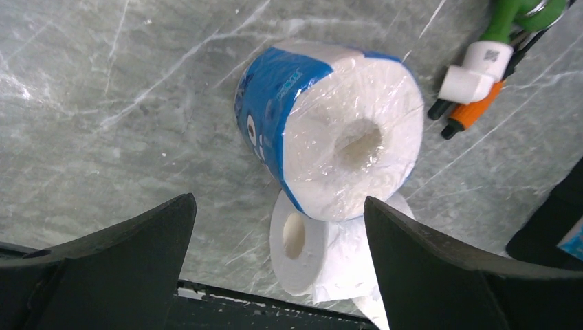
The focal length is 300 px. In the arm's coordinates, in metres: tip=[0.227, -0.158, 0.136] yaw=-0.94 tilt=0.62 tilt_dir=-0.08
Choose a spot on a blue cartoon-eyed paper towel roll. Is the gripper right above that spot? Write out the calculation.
Blue cartoon-eyed paper towel roll: pixel (328, 100)
Spot straight below the gripper: (222, 129)
Offset right in the picture ≈ 0.038 m
Offset up in the picture ≈ 0.044 m
Picture right, in the arm's axes = (cos(yaw), sin(yaw)) = (cos(-0.94), sin(-0.94)) = (0.590, -0.808)
Picture up, in the arm's axes = (-sin(yaw), cos(yaw)) = (0.808, 0.590)
Move = offset right × picture right + offset up × picture up = 0.038 × (0.590, -0.808) + 0.044 × (0.808, 0.590) = (0.058, -0.005) m
New position = tip + move = (0.227, -0.158) + (0.058, -0.005) = (0.285, -0.163) m
Length of the move = √(0.058² + (-0.005)²) = 0.058 m
Lined up (within 0.02 m)? 0.058 ≥ 0.02, so no
